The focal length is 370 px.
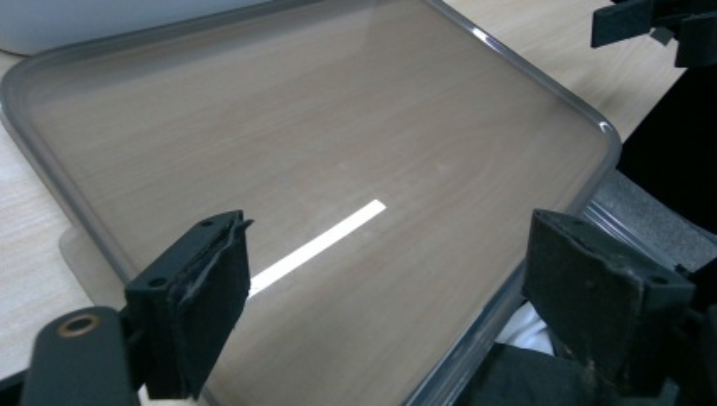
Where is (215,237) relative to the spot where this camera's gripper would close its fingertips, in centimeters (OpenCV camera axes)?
(-4.1, 0.0, -3.3)

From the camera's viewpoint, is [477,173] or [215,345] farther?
[477,173]

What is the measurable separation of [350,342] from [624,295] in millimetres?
101

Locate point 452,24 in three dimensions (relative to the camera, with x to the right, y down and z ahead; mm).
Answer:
(84, -161, 328)

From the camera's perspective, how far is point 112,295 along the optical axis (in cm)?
13.1

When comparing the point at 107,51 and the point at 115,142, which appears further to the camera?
the point at 107,51

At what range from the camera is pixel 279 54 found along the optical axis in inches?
9.27

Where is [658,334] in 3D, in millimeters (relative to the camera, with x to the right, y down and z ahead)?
(52, 23, 63)

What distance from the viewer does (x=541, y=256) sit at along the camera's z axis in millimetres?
88

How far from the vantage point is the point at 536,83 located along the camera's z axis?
1.008ft

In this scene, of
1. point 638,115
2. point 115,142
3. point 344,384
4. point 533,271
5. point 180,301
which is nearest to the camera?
point 180,301

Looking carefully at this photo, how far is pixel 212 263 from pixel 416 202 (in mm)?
135

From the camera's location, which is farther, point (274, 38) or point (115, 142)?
point (274, 38)

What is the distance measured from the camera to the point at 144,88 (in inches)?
7.46

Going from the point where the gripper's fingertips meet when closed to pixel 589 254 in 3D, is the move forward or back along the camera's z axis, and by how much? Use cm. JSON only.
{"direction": "back", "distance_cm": 4.0}

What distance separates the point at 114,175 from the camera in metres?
0.16

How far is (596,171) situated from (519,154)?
6.2cm

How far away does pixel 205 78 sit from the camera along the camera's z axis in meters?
0.21

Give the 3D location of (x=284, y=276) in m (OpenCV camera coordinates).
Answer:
(-0.031, 0.030, 0.152)

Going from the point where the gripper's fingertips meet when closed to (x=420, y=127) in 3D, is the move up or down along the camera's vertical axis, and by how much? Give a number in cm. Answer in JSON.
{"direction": "up", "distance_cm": 5.5}

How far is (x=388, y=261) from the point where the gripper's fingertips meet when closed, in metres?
0.06

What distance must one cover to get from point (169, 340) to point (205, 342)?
0.01m

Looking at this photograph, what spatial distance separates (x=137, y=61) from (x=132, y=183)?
0.275 feet

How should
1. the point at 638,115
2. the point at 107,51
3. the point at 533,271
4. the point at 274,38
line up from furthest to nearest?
the point at 638,115, the point at 274,38, the point at 107,51, the point at 533,271

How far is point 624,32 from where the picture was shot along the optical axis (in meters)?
0.25

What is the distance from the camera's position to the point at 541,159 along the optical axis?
24.7 cm

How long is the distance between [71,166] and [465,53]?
0.28m
